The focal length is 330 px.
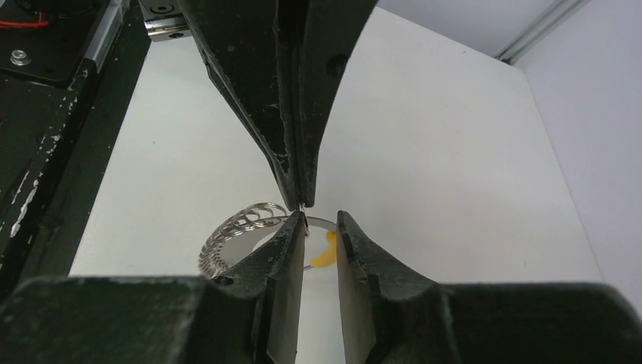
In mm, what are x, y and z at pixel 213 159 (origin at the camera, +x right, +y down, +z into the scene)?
(-113, -23, 333)

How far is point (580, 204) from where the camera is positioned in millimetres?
563

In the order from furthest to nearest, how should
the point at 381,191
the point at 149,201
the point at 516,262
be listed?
the point at 516,262 → the point at 381,191 → the point at 149,201

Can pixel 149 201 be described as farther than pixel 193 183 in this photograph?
No

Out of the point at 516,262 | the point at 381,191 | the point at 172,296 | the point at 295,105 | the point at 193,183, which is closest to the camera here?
the point at 172,296

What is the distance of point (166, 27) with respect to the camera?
0.131 meters

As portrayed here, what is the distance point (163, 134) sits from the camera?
1.057ft

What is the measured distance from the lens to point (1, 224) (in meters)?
0.240

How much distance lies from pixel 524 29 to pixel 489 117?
28.6 cm

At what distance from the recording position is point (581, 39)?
61.1 centimetres

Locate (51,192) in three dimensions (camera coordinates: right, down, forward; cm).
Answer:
(-22.7, 0.8, 26.7)

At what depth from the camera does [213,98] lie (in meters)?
0.364

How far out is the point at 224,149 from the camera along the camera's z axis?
1.122 feet

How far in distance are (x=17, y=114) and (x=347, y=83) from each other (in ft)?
1.187

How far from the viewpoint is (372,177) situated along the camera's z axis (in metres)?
0.409

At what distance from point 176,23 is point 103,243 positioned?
21.1 centimetres

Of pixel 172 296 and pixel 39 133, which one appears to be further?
pixel 39 133

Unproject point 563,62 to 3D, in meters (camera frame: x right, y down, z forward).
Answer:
(0.474, -0.236, 0.637)

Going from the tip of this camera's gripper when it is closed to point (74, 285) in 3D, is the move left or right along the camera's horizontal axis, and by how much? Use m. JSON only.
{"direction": "left", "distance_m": 0.023}

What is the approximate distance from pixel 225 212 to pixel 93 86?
183mm

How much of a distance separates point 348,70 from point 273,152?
391mm

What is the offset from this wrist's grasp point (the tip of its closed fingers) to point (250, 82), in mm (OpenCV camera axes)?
(-20, -47, -52)

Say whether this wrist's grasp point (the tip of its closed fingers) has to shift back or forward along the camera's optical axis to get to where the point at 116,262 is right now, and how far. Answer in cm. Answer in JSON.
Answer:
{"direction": "forward", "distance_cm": 11.1}

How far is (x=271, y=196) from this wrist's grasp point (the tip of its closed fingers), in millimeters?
199

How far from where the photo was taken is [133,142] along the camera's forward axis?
30.7 cm

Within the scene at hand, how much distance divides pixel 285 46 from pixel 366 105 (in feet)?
1.249

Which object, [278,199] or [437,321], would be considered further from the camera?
[278,199]
